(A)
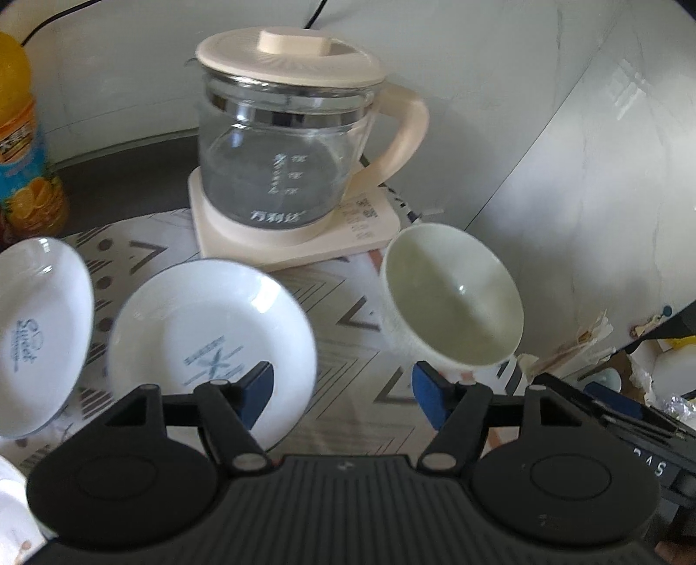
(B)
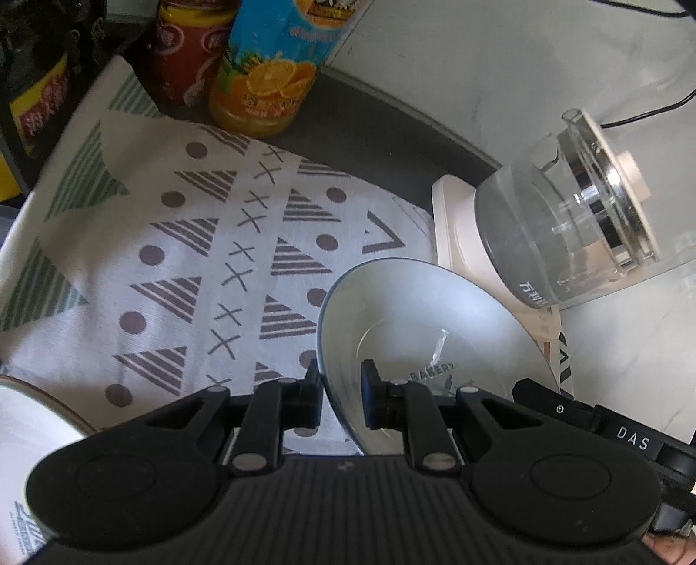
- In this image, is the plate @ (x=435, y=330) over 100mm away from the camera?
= Yep
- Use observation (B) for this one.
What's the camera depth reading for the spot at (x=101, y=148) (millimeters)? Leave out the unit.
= 166
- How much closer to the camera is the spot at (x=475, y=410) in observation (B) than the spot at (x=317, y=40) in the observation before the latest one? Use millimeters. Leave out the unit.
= 114
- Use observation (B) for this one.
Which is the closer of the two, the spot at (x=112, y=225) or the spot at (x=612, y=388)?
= spot at (x=112, y=225)
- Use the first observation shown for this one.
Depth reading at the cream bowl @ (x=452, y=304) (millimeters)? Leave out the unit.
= 356
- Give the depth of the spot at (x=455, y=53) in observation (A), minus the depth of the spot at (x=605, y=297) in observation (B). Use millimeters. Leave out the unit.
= -382
